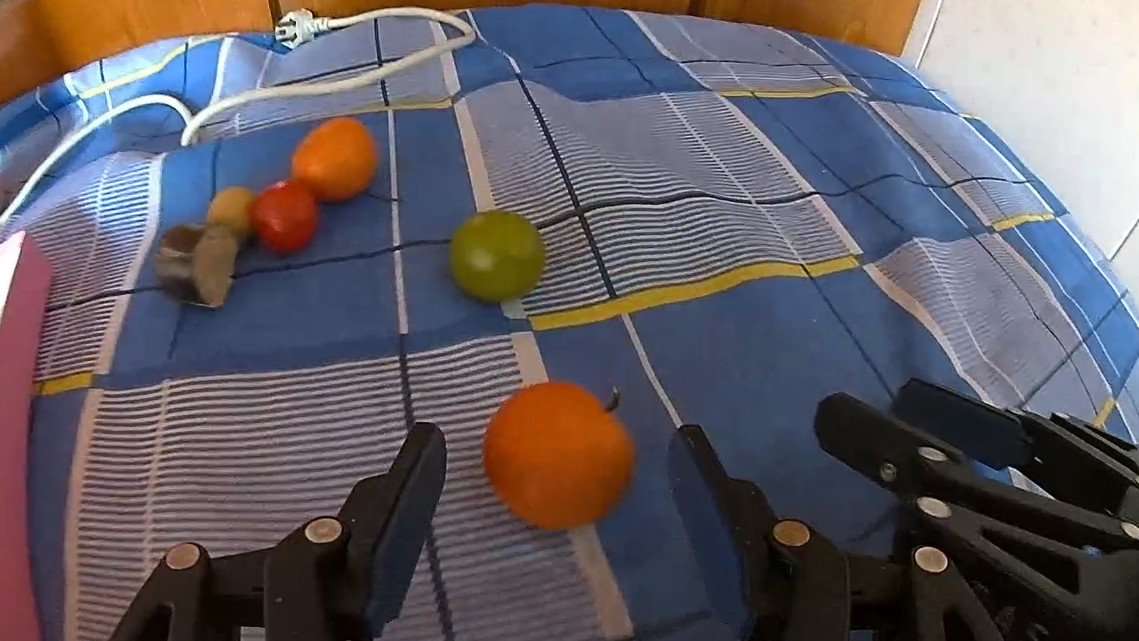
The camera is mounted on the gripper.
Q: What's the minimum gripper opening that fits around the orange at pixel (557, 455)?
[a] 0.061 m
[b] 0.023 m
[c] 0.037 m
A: c
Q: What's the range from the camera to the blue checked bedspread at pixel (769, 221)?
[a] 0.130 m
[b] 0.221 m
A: b
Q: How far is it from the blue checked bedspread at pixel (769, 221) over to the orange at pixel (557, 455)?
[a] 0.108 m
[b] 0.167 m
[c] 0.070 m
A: b
